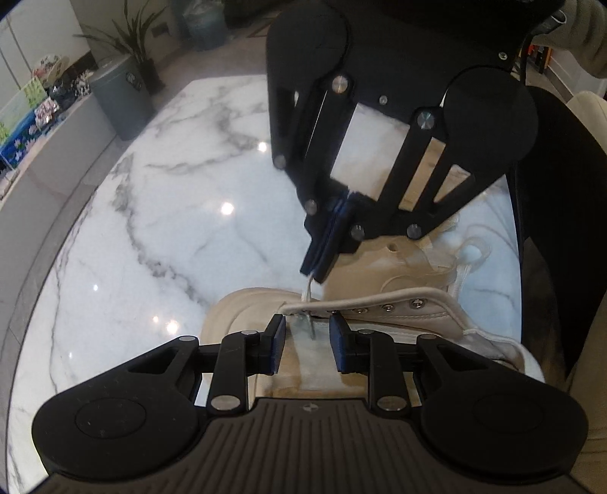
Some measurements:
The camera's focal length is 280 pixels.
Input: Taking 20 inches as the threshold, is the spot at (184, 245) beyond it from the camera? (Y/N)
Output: N.
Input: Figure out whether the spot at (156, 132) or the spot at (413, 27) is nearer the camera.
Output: The spot at (413, 27).
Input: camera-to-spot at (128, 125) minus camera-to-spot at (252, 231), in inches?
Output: 30.6 inches.
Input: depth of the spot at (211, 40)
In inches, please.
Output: 59.9 inches.
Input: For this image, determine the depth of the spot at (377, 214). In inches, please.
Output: 5.0 inches.
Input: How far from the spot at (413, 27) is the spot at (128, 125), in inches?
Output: 56.4 inches.
